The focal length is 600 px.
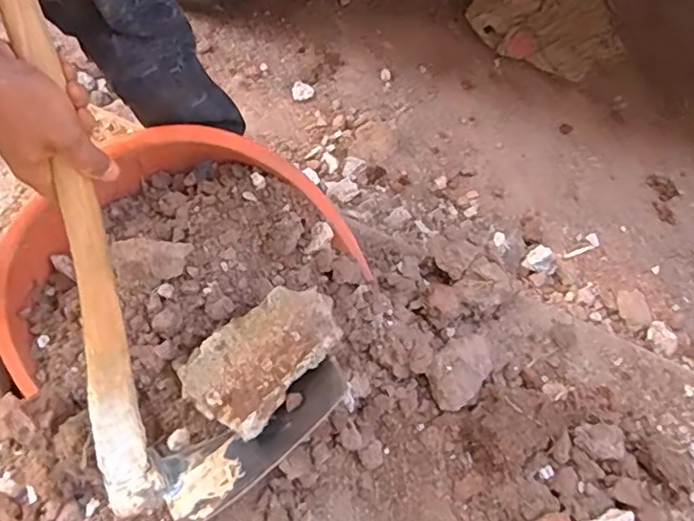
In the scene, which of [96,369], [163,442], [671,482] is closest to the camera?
[96,369]

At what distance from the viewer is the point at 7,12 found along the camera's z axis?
423mm

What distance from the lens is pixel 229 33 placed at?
116.0 cm

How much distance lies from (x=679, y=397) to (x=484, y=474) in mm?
319

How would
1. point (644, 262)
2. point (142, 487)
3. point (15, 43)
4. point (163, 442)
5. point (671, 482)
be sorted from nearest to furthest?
point (15, 43)
point (142, 487)
point (163, 442)
point (671, 482)
point (644, 262)

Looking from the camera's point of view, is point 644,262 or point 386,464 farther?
point 644,262

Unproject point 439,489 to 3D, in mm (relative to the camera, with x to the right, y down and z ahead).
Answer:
(118, 291, 768)

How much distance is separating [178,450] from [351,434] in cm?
22.4

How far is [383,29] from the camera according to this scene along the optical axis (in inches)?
47.60

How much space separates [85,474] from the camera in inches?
25.58

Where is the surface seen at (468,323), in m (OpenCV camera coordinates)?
(0.175, 0.091, 0.873)

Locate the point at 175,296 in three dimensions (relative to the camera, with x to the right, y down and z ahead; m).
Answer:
(-0.209, 0.044, 0.728)

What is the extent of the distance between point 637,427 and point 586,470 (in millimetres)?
105

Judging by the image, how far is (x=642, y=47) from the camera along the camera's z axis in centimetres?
119.2

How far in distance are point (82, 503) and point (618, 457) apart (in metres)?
0.677

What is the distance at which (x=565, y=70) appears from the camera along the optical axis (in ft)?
3.752

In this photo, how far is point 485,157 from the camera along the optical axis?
1108mm

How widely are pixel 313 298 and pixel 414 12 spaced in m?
0.791

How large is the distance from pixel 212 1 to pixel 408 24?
0.391 m

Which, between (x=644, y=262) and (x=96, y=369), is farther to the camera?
(x=644, y=262)

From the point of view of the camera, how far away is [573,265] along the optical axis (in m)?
1.043

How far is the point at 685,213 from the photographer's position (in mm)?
1094

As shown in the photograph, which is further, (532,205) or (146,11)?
(532,205)
